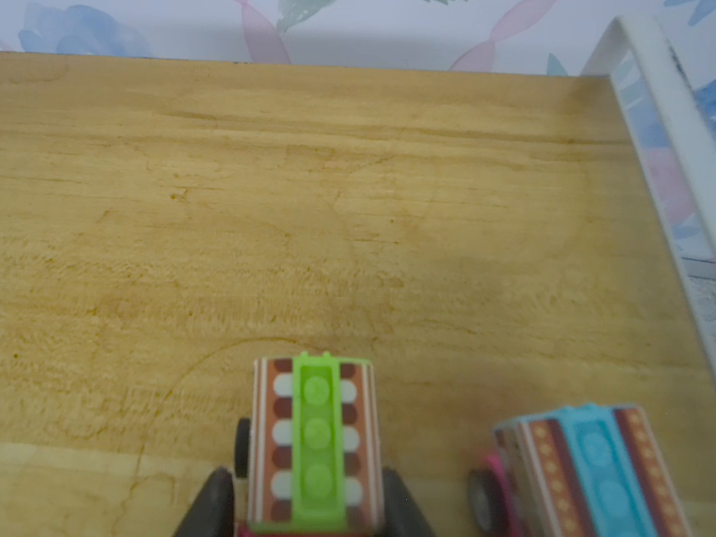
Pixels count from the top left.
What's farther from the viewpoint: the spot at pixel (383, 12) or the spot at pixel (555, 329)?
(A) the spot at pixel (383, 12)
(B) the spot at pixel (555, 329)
A

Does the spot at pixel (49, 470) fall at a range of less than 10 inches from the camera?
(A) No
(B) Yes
B

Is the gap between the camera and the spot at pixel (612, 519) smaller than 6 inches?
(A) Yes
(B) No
A

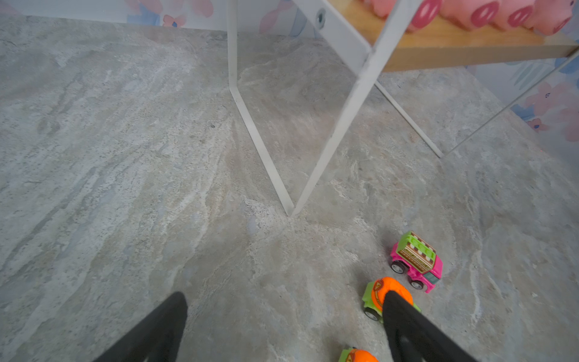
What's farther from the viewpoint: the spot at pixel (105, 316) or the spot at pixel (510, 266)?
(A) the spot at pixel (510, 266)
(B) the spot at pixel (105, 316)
A

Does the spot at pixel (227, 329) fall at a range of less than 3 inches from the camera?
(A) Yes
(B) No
B

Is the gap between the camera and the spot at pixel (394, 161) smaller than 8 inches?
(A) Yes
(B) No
B

